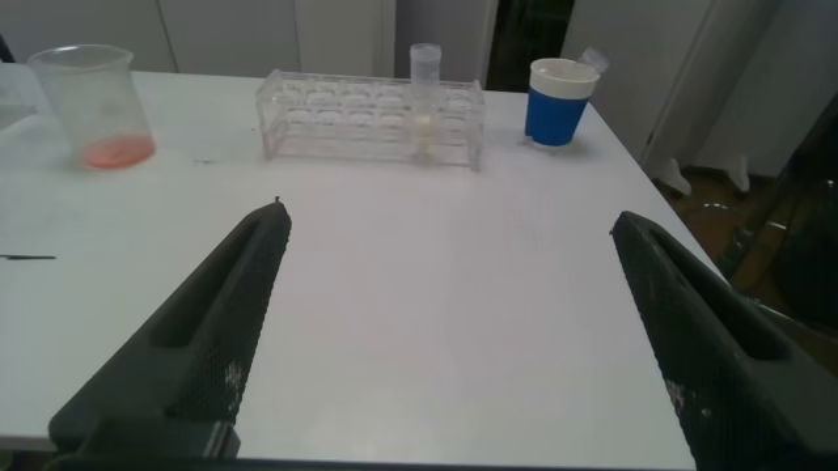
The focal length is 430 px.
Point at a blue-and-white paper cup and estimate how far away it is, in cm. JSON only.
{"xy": [563, 79], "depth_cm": 46.0}
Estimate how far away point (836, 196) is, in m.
1.220
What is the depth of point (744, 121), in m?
1.700
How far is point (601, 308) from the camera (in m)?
0.331
